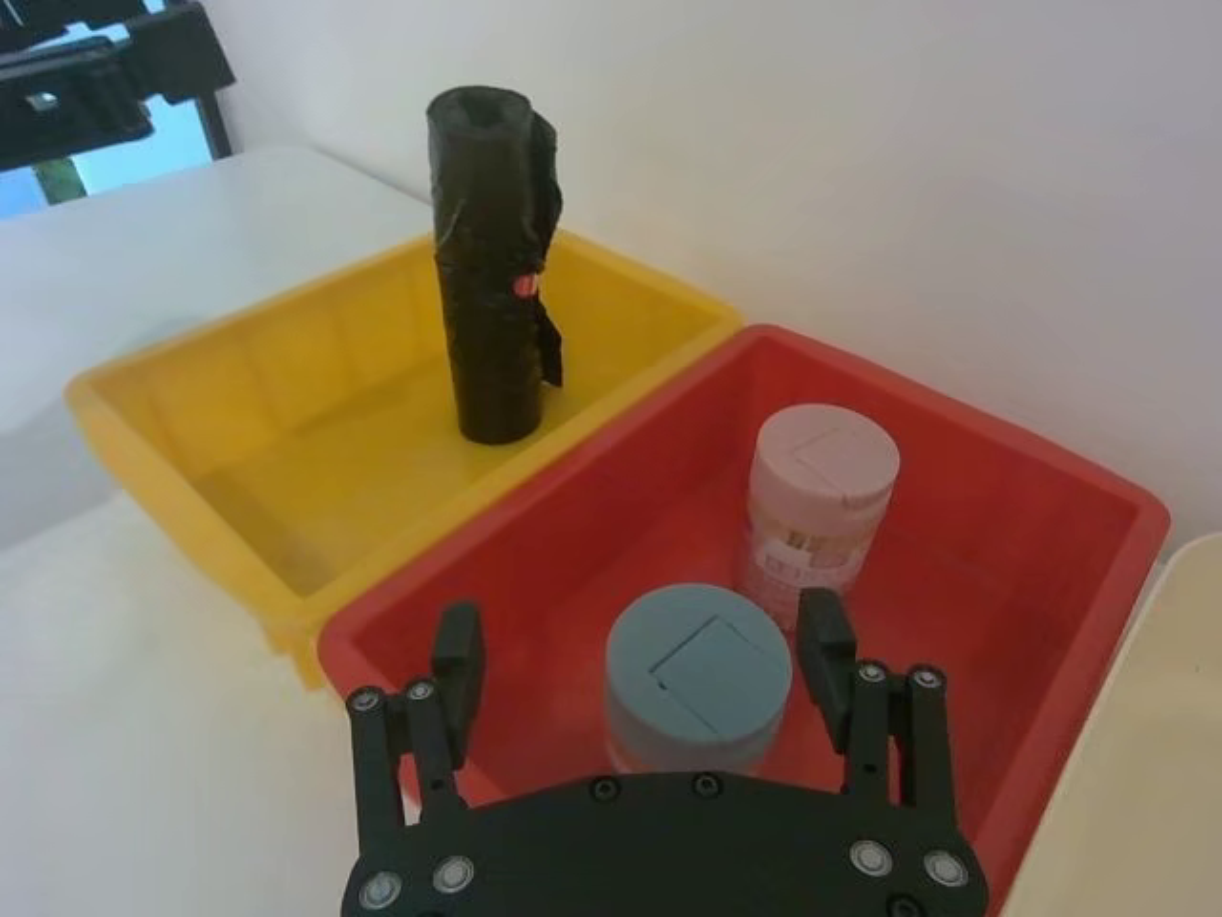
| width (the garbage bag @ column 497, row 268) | 5 cm |
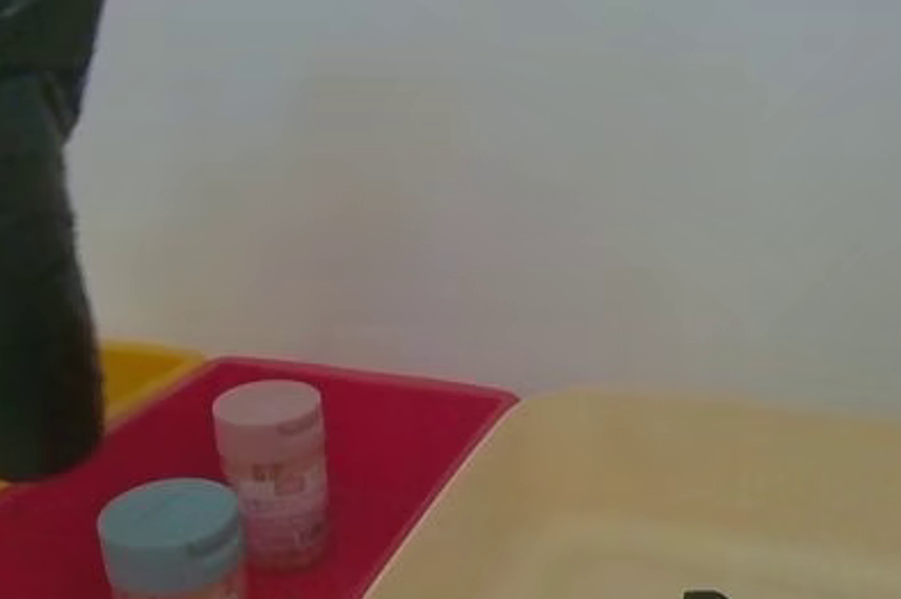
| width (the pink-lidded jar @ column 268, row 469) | 4 cm |
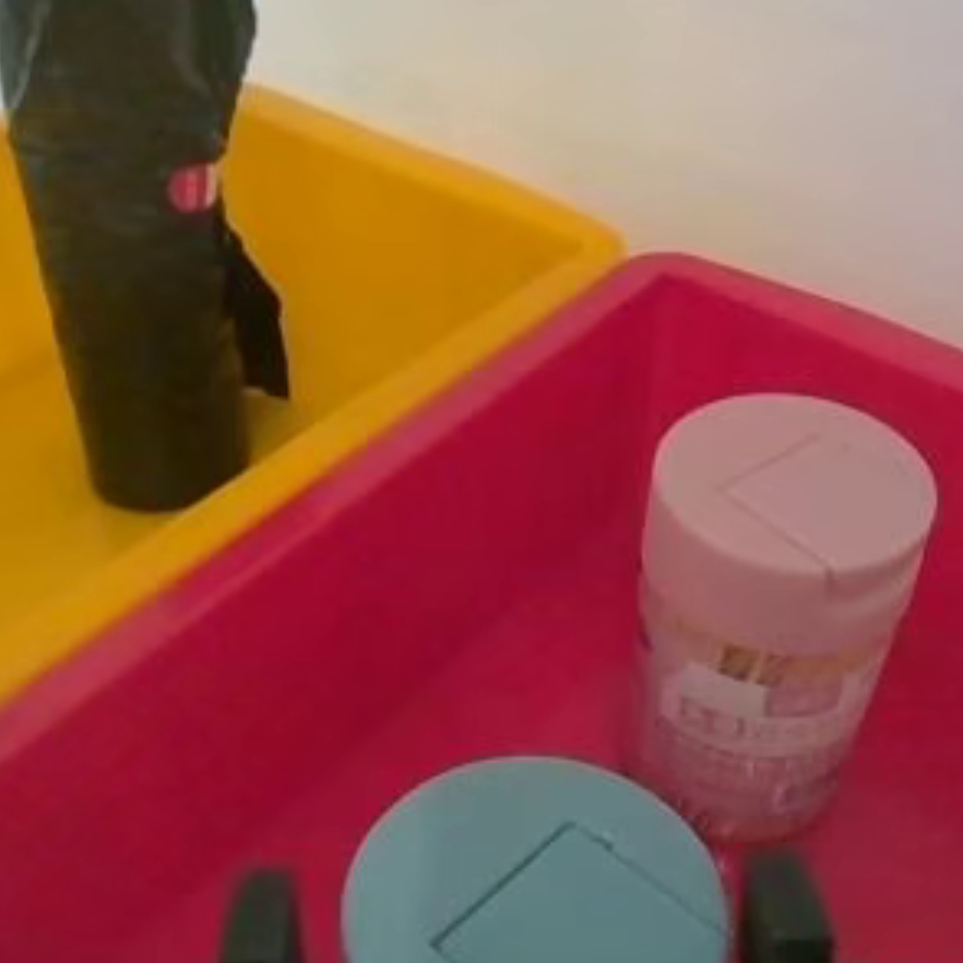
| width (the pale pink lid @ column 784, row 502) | 4 cm |
